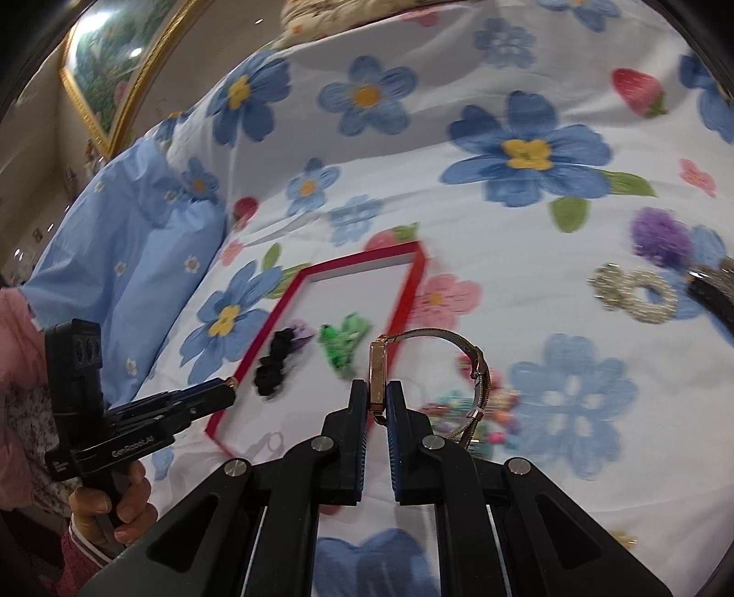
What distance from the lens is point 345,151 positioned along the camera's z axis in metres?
0.484

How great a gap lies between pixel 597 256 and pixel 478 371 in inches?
7.92

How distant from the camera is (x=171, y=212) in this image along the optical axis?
2.221 ft

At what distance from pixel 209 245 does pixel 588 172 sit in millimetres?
847

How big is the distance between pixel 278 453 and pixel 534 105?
60.6 centimetres

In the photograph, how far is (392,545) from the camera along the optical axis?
0.453 feet

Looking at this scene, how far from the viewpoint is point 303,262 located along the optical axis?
0.476 meters

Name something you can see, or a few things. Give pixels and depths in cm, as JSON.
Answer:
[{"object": "watch", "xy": [380, 372], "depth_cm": 12.3}]

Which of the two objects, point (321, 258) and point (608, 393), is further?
point (321, 258)

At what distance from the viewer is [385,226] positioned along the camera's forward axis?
0.408 metres

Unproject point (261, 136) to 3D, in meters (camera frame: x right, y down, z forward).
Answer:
(-0.243, -0.389, 0.493)

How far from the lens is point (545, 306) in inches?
8.34

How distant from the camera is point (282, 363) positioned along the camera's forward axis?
1.045 feet

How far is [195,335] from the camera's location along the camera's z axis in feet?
1.678

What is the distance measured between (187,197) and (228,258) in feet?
1.091

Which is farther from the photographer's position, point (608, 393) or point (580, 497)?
point (608, 393)

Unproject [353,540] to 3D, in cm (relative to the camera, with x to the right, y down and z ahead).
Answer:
(-1.3, 15.5, 14.9)

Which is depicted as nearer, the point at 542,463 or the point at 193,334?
the point at 542,463
